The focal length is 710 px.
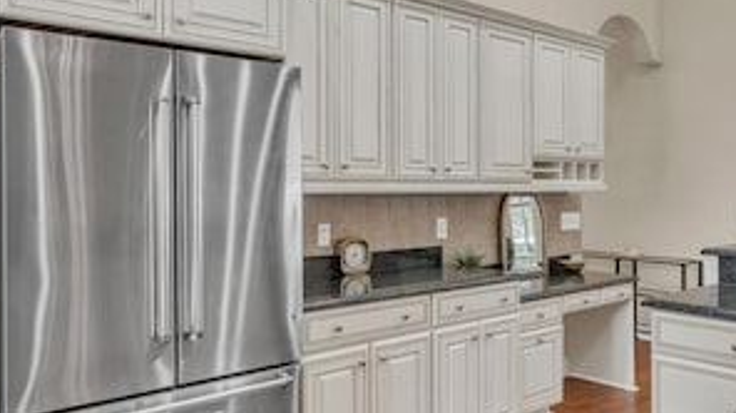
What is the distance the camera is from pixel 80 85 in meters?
2.27

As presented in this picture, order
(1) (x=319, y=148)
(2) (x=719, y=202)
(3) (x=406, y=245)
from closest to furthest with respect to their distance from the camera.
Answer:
(1) (x=319, y=148), (3) (x=406, y=245), (2) (x=719, y=202)

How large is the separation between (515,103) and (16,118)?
277cm

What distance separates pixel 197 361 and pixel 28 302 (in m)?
0.57

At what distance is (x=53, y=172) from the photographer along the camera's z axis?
223cm

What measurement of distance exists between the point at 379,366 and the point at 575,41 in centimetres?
263

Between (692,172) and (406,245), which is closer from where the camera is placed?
(406,245)

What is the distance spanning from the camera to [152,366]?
2.43 meters

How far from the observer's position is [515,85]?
415 cm

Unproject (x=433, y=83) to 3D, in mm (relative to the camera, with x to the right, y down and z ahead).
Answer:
(359, -652, 3734)

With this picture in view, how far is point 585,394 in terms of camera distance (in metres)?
4.56

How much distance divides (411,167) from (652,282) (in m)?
3.14

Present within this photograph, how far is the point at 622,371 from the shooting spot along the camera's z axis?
4640 mm

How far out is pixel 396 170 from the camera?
142 inches

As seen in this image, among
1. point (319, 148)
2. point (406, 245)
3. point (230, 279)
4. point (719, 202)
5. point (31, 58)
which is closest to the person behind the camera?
point (31, 58)

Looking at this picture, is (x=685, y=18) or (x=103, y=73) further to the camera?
(x=685, y=18)

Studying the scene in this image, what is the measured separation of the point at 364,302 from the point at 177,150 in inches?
41.0

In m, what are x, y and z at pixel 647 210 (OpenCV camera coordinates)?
(2.40, 0.03, 5.87)

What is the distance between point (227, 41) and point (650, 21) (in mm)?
4245

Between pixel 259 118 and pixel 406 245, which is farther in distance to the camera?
pixel 406 245

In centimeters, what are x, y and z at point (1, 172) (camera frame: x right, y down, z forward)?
(-104, -10, 217)

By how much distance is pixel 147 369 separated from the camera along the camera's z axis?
7.93 feet

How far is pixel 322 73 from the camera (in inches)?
130
